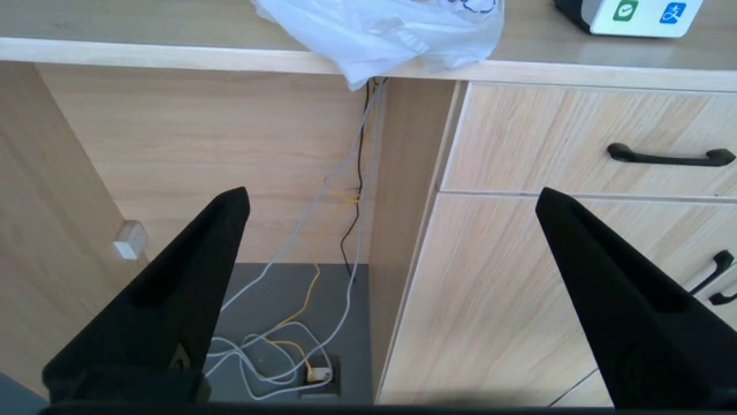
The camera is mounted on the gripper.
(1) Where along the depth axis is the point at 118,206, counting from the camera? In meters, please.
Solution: Depth: 1.070 meters.
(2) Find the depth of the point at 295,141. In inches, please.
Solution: 36.7 inches.
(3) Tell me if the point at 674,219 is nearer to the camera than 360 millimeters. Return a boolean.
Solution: False
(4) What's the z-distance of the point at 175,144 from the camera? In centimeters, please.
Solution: 92.9 centimeters from the camera.
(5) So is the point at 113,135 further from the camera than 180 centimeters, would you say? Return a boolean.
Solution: False
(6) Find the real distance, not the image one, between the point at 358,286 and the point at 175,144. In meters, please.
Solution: Roughly 0.667 meters in a straight line.
